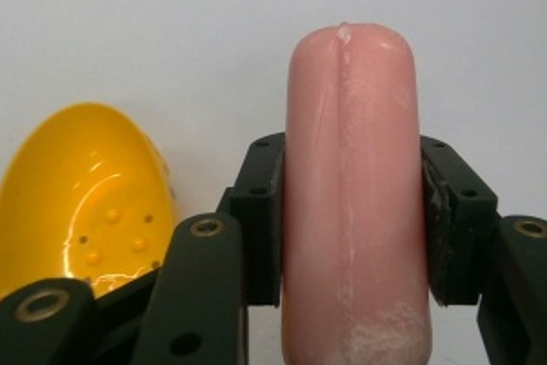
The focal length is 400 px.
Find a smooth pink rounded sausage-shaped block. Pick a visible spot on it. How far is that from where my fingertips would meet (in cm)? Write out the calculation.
Where the fingertips would meet: pixel (339, 159), depth ≈ 10.8 cm
Smooth pink rounded sausage-shaped block: pixel (355, 300), depth ≈ 7.9 cm
Forward = object depth - fingertip depth = 7.9 - 10.8 = -2.9 cm
Right of the fingertips ≈ 0.2 cm
Down from the fingertips ≈ 3.0 cm
Distance = sqrt(forward^2 + right^2 + down^2) = sqrt((-2.9)^2 + 0.2^2 + 3.0^2) = 4.2 cm
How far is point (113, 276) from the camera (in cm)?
18.3
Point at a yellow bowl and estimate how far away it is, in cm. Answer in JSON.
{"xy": [82, 226], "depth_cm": 19.0}
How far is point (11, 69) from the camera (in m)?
0.250
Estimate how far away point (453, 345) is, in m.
0.201
